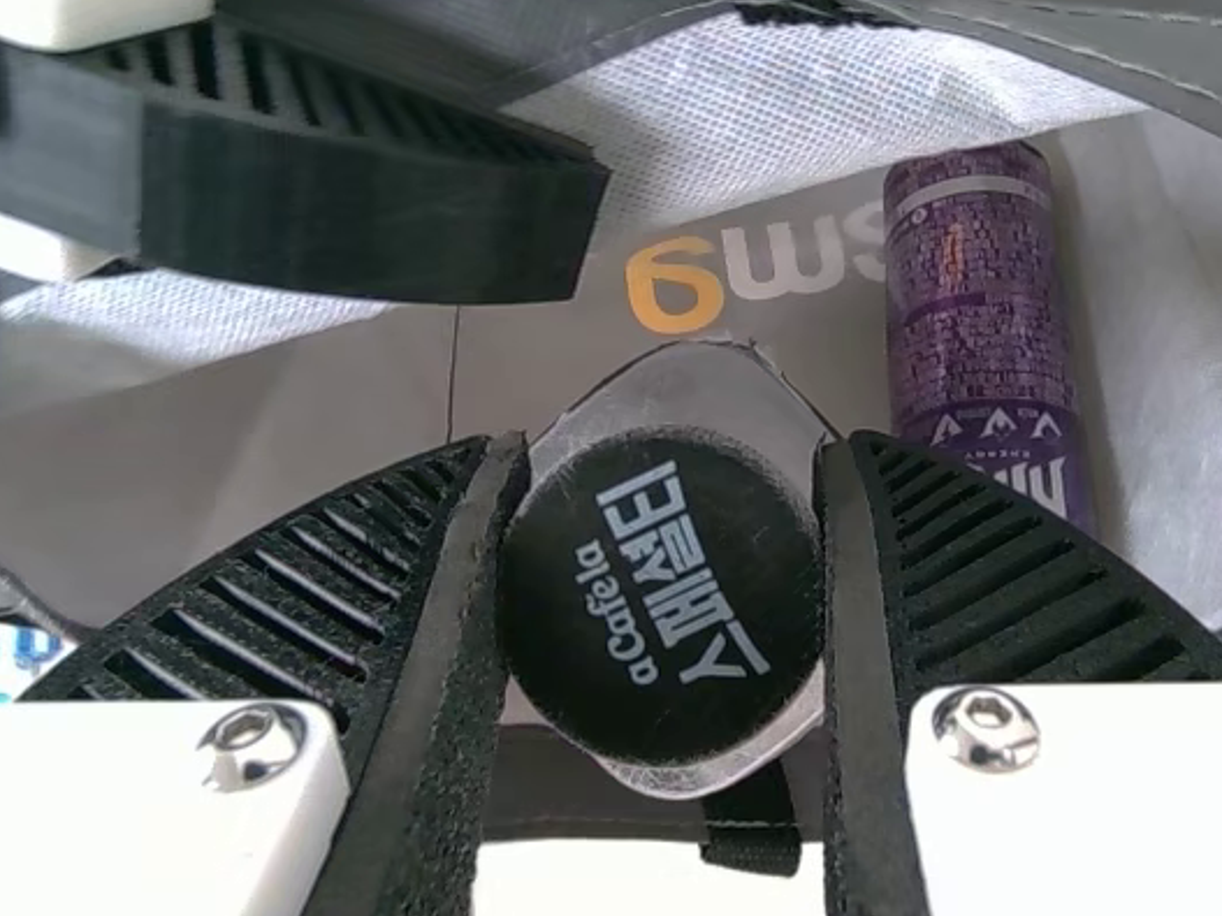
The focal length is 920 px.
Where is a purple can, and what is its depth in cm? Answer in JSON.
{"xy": [977, 318], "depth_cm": 29.9}
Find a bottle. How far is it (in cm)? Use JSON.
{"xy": [662, 601], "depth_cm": 10.2}
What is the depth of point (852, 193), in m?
0.351
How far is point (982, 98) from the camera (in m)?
0.147
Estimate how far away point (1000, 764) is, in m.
0.063
